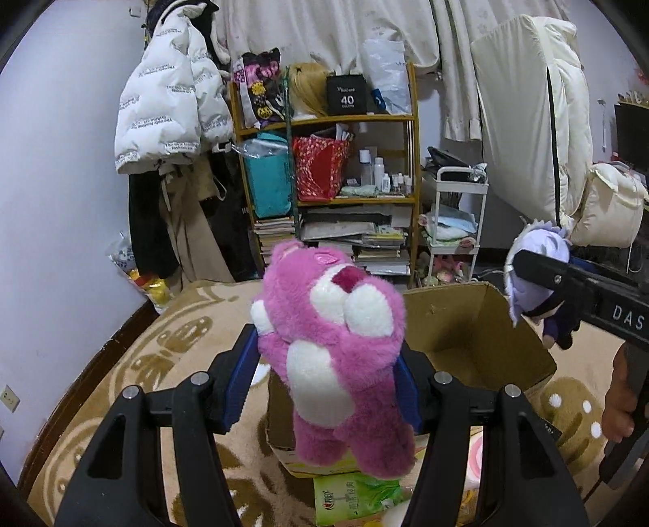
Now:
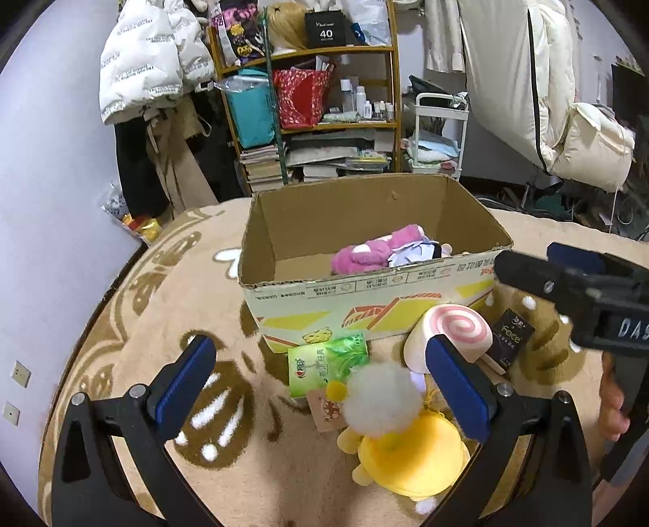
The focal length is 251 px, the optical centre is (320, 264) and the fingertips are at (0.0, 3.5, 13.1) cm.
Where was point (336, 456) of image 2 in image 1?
out of view
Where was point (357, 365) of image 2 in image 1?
[390, 497]
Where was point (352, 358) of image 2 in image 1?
[384, 491]
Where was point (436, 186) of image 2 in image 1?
[473, 295]
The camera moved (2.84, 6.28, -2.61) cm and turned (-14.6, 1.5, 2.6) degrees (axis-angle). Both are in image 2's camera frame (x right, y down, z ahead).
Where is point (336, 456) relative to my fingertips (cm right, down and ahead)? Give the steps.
Match in image 1: out of view, so can't triangulate
Depth: about 17.5 cm
Right of the camera: about 1.4 cm
Down from the camera: about 17.2 cm
Offset = (right, down, depth) - fingertips = (1.4, 17.2, 17.5) - (0.0, 3.5, 13.1) = (1.4, 13.7, 4.4) cm
If I closed now, would that point be between the fingertips? no
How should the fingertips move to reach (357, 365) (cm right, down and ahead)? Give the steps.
Match in image 1: (390, 497)
Lens distortion: too large to triangulate
Depth: about 20.6 cm
Right of the camera: about 3.3 cm
Down from the camera: about 8.8 cm
Offset = (right, down, depth) - fingertips = (3.3, 8.8, 20.6) - (0.0, 3.5, 13.1) = (3.3, 5.3, 7.5) cm
If I closed now, would that point be between the fingertips? no
